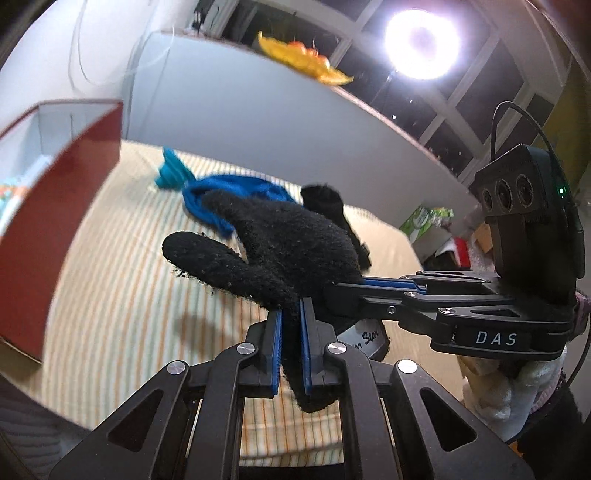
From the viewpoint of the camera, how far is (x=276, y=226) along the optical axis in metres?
0.147

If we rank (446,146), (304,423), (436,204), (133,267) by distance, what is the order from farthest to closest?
1. (446,146)
2. (436,204)
3. (133,267)
4. (304,423)

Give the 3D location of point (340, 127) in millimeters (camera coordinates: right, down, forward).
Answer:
(143, -341, 593)

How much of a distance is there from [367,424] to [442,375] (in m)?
0.387

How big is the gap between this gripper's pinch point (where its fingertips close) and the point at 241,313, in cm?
10.4

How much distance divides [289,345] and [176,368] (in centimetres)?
6.7

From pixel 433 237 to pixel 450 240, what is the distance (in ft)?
0.406

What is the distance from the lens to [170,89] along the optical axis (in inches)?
17.27

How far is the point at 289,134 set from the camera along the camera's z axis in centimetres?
59.8

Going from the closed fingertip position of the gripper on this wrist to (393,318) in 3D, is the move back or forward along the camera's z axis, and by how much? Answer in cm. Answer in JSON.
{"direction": "back", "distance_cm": 2.4}

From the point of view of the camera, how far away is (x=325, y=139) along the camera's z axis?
24.44 inches

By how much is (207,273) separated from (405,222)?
0.989 metres

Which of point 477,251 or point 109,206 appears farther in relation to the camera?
point 477,251

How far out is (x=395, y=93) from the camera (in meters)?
1.139

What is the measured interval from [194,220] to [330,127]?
0.509 meters

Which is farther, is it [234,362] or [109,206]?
[109,206]

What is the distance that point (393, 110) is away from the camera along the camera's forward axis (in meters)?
1.237

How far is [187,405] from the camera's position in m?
0.053

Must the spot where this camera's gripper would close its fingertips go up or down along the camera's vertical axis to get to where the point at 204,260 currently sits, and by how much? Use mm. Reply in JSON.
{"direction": "up", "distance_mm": 26}

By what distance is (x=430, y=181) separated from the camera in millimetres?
758

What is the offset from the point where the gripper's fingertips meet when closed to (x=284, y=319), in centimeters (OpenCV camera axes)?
(-0.3, 0.3, -2.1)

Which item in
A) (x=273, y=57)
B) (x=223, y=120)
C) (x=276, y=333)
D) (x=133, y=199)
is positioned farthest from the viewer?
(x=223, y=120)

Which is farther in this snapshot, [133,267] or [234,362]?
[133,267]

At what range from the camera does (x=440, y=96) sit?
1.101 meters

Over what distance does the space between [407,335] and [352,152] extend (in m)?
0.560

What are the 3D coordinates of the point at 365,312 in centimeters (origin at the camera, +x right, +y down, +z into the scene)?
(4.1, 3.8, 11.8)

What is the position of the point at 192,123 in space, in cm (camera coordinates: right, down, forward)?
(-27.7, -33.8, 52.9)
